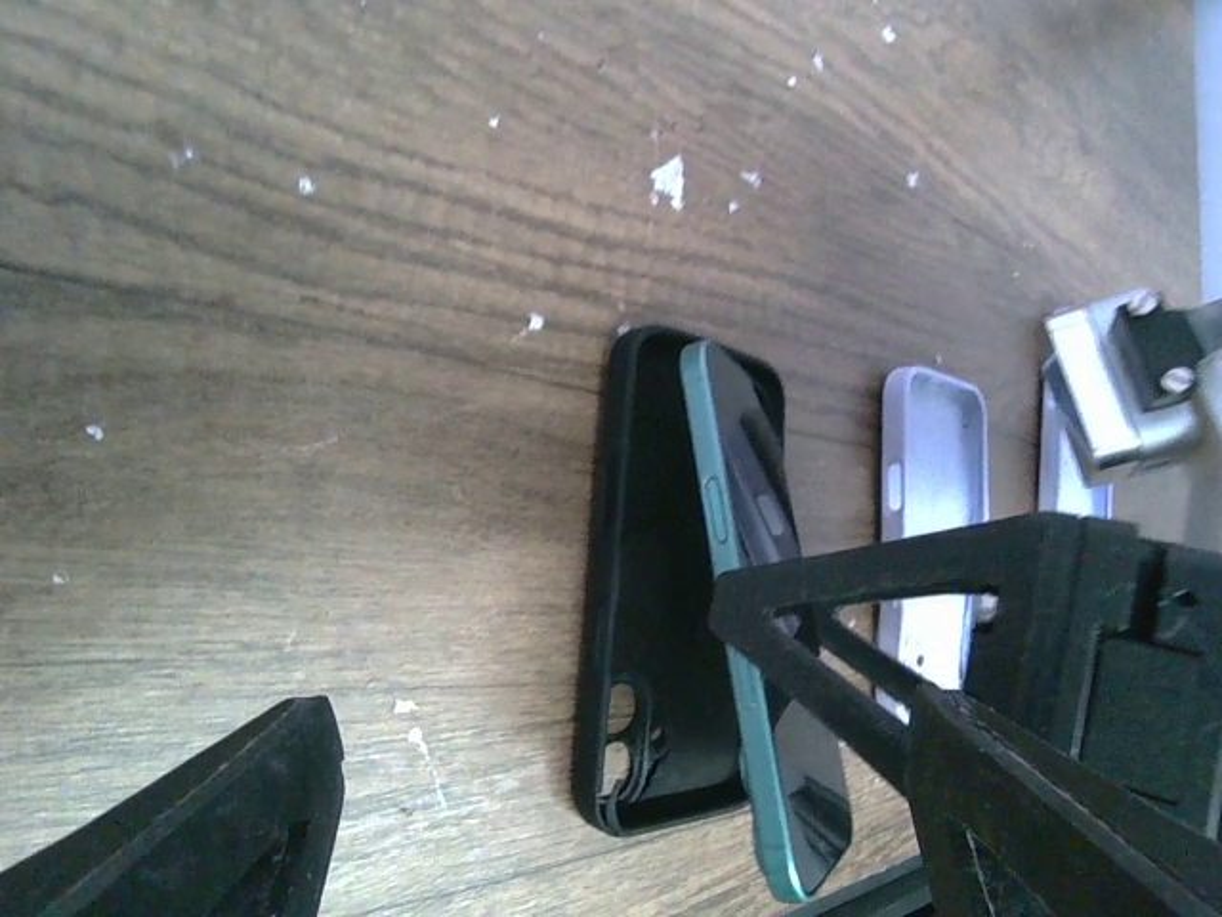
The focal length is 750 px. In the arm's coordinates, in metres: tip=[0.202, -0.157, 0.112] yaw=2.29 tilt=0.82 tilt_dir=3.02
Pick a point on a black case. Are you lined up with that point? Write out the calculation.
Black case: pixel (652, 640)
Spot straight below the gripper: (345, 640)
Offset right in the image ≈ 0.093 m
Offset up in the image ≈ -0.009 m
Image right, in the arm's axes = (cos(yaw), sin(yaw)) = (cos(2.29), sin(2.29)) = (-0.659, 0.752)
Image up, in the arm's axes = (-sin(yaw), cos(yaw)) = (-0.752, -0.659)
Move = offset right × image right + offset up × image up = 0.093 × (-0.659, 0.752) + (-0.009) × (-0.752, -0.659) = (-0.055, 0.076) m
New position = tip + move = (0.202, -0.157) + (-0.055, 0.076) = (0.147, -0.081) m
Distance to move = √((-0.055)² + 0.076²) = 0.094 m
Lined up (within 0.02 m)? 0.094 ≥ 0.02, so no
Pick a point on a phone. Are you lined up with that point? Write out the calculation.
Phone: pixel (791, 763)
Spot straight below the gripper: (345, 640)
Offset right in the image ≈ 0.089 m
Offset up in the image ≈ -0.032 m
Image right, in the arm's axes = (cos(yaw), sin(yaw)) = (cos(2.29), sin(2.29)) = (-0.659, 0.752)
Image up, in the arm's axes = (-sin(yaw), cos(yaw)) = (-0.752, -0.659)
Move = offset right × image right + offset up × image up = 0.089 × (-0.659, 0.752) + (-0.032) × (-0.752, -0.659) = (-0.035, 0.088) m
New position = tip + move = (0.202, -0.157) + (-0.035, 0.088) = (0.167, -0.069) m
Distance to move = √((-0.035)² + 0.088²) = 0.095 m
Lined up (within 0.02 m)? 0.095 ≥ 0.02, so no
